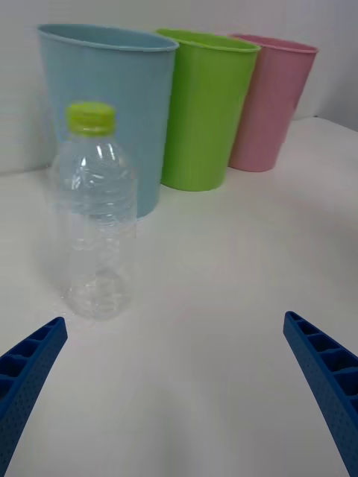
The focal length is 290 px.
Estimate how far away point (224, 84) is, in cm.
40.6
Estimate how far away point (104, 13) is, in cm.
44.4
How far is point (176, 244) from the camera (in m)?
0.405
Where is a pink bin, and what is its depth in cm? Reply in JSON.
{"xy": [270, 100], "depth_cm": 51.2}
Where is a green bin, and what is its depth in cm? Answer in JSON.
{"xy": [200, 108], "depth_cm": 42.4}
